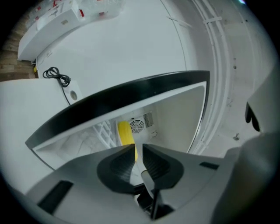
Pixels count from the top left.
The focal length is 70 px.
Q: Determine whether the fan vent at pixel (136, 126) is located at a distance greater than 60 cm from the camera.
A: No.
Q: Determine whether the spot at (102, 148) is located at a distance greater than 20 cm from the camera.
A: Yes.
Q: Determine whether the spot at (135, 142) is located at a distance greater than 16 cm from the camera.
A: Yes.
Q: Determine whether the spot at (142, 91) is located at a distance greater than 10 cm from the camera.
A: No.
